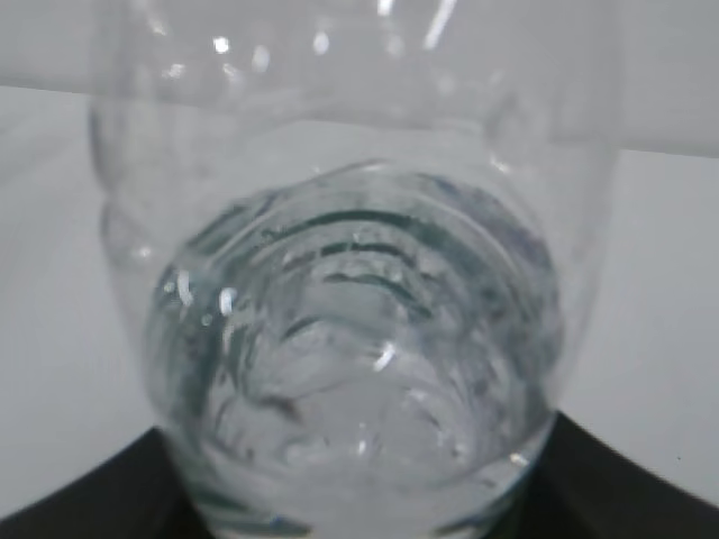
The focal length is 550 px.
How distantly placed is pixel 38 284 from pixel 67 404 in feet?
0.315

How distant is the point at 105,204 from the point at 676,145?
0.428 metres

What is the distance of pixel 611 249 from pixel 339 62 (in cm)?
22.4

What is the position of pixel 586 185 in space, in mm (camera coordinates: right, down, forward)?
(156, -44, 386)

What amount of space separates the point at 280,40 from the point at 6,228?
22.4cm

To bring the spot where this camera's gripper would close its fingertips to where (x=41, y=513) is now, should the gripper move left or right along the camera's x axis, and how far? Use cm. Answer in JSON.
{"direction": "left", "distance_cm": 3.6}

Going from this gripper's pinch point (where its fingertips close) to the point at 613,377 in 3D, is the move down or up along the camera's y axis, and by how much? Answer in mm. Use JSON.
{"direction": "down", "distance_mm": 35}

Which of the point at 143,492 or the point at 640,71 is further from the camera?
the point at 640,71

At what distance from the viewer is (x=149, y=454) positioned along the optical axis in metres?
0.078

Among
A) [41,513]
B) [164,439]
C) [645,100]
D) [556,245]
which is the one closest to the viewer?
[41,513]

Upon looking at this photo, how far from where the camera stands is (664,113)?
42.2 centimetres

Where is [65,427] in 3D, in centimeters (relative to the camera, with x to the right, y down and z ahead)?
(-13.0, 7.8, 24.5)

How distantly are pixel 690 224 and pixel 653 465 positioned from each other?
0.186 metres

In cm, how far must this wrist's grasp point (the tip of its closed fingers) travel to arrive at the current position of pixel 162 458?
5.2

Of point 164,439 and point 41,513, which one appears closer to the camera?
point 41,513

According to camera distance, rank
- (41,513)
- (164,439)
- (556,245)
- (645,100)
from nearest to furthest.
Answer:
(41,513) → (164,439) → (556,245) → (645,100)

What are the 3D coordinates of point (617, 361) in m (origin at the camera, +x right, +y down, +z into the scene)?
(0.123, 0.054, 0.267)

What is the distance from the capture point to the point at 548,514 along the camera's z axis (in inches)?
2.74

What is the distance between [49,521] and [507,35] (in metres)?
0.383

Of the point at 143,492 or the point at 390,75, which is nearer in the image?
the point at 143,492

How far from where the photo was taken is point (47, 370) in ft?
0.885

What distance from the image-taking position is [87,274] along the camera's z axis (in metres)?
0.324

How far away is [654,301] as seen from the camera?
0.977 feet

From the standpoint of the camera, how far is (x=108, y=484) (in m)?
0.070

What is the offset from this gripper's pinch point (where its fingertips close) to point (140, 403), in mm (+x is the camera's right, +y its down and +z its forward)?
(-100, 45, 133)

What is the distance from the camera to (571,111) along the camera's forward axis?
40.2 centimetres

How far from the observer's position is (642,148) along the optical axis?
44.5 cm
